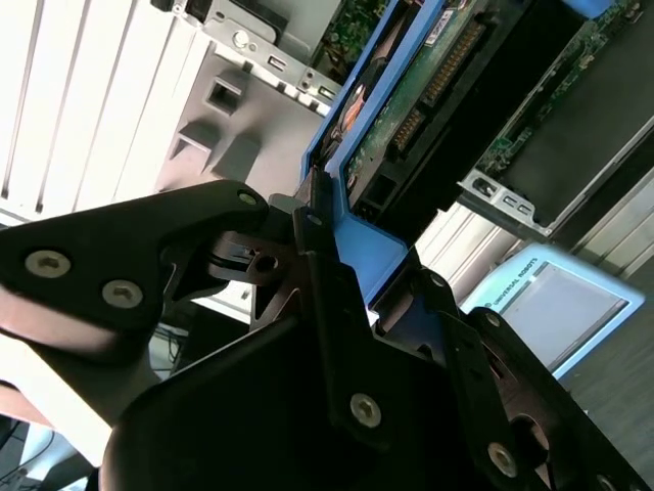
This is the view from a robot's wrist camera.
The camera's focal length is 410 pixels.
the point at (149, 231) z-depth: 0.084 meters
nearer item, the point at (67, 126) vs the point at (222, 370): the point at (222, 370)
the point at (406, 155) depth from viewpoint: 0.125 meters
the point at (340, 196) camera range: 0.139 meters
the point at (47, 373) observed depth: 0.064 meters
the point at (66, 230) camera depth: 0.075 meters
real distance the point at (406, 155) to the point at (47, 373): 0.104 meters
line length the point at (340, 196) to the point at (67, 126): 0.442 meters
